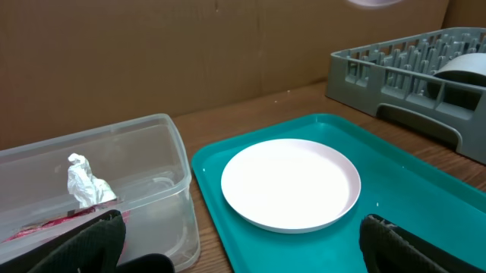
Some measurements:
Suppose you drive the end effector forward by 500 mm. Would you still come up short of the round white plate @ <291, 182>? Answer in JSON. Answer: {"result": false}
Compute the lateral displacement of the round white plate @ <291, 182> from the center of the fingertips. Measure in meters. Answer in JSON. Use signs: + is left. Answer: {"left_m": -0.068}
